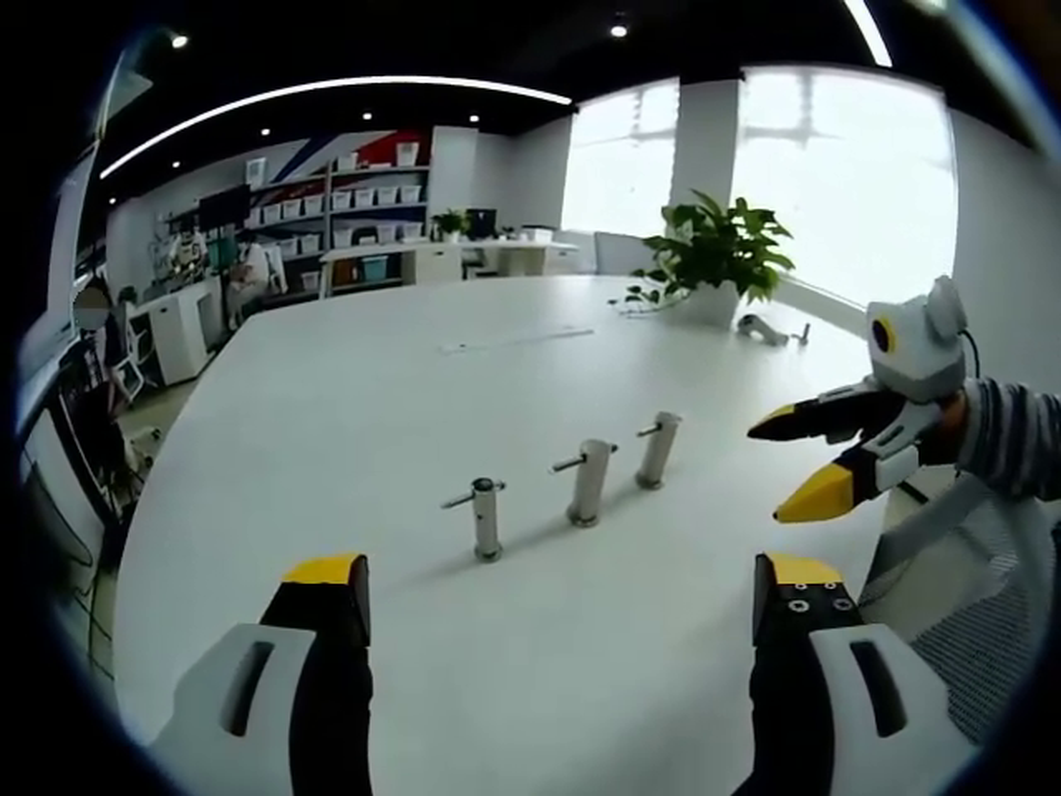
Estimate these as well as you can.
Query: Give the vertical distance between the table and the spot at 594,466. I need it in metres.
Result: 0.056 meters.
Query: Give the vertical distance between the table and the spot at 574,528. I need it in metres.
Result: 0.000 meters.
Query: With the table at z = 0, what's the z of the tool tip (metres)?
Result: 0.087 meters.
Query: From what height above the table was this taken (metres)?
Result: 0.194 meters.
